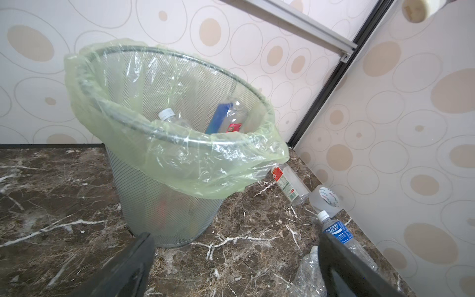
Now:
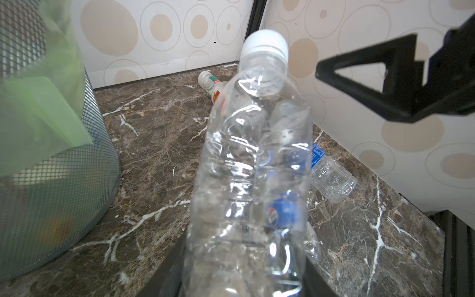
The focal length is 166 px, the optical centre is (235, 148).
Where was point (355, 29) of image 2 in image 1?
[382, 152]
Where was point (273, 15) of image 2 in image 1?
[320, 122]
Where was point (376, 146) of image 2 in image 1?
[399, 247]
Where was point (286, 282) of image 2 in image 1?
moved
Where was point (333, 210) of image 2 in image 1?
hidden
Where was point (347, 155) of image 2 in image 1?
[371, 246]
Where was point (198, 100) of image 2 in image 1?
hidden
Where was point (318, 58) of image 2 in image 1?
[352, 162]
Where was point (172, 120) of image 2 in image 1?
hidden
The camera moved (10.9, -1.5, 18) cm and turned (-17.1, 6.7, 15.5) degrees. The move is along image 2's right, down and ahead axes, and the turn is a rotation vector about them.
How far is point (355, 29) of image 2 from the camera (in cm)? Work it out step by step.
In image 1: (382, 152)
Lens distortion: small, but non-square pixels can throw off triangulation
Depth by eye ≈ 40.7 cm
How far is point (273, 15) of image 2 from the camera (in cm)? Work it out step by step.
In image 1: (320, 122)
Lens distortion: small, but non-square pixels can throw off triangulation
Depth by eye ≈ 53.9 cm
